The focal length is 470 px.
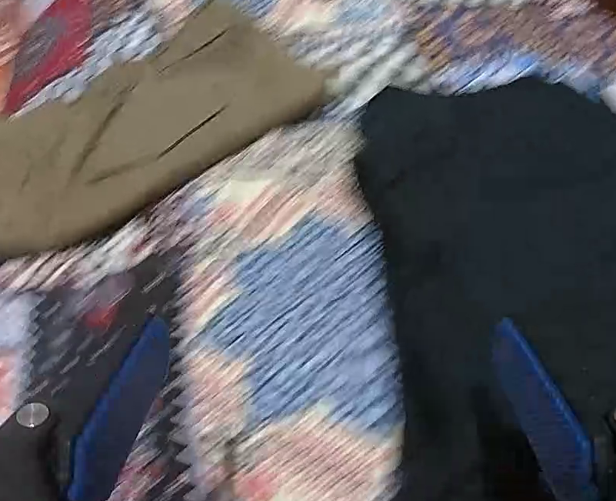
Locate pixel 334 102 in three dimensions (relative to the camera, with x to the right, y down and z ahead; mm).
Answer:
(19, -109, 338)

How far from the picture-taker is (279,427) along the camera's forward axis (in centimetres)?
20.3

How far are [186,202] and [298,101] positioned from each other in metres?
0.104

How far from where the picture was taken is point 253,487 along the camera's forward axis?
0.189m

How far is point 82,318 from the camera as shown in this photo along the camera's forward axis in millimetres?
295

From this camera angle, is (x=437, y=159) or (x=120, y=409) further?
(x=437, y=159)

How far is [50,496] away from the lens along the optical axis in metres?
0.056

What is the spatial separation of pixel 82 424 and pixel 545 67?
44.0 cm

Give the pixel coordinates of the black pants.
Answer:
[561, 236]

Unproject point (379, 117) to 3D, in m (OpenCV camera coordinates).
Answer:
(0.043, -0.079, 0.272)

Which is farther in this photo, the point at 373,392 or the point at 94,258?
the point at 94,258

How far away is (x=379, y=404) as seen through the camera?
0.658 feet

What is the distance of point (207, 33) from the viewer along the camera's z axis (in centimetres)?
37.6

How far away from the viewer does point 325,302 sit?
9.46 inches

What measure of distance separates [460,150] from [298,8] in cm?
24.4

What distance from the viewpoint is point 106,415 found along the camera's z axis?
7.9cm

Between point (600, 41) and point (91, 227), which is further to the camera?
point (600, 41)

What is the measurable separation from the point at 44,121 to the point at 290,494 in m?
0.380
